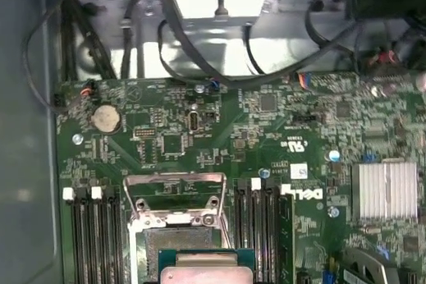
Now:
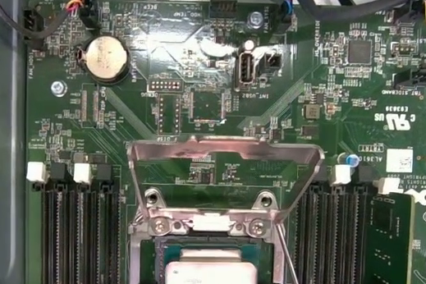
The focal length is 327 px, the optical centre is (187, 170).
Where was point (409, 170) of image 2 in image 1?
[306, 177]
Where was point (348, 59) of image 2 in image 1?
[261, 108]
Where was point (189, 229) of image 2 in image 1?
[165, 223]
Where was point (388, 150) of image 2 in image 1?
[291, 165]
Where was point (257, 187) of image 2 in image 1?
[207, 194]
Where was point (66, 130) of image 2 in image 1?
[83, 165]
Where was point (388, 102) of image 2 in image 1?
[289, 134]
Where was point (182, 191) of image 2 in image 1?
[160, 199]
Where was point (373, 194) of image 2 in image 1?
[278, 194]
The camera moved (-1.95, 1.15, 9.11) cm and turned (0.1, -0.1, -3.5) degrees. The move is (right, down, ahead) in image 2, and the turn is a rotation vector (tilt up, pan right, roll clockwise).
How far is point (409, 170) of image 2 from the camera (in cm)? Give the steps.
In image 1: (306, 177)
Lens distortion: small
Corrected for the turn = (306, 177) rotated by (-0.1, 0.1, 3.5) degrees = (306, 185)
Parallax in x = 306 - 409 = -103 px
Pixels from centre = 306 - 187 = 119 px
Depth = (focal length * move right - pixels from centre * move ahead) / parallax = (327 * (-1.95) - 119 * 9.11) / (-103) = (-637.65 - 1084.09) / (-103) = -1721.74 / (-103) = 16.7 cm
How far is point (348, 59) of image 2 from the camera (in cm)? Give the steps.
In image 1: (261, 108)
Lens distortion: small
Corrected for the turn = (261, 108) rotated by (-0.1, 0.1, 3.5) degrees = (265, 113)
Parallax in x = 265 - 348 = -83 px
Pixels from centre = 265 - 187 = 78 px
Depth = (focal length * move right - pixels from centre * move ahead) / parallax = (327 * (-1.95) - 78 * 9.11) / (-83) = (-637.65 - 710.58) / (-83) = -1348.23 / (-83) = 16.2 cm
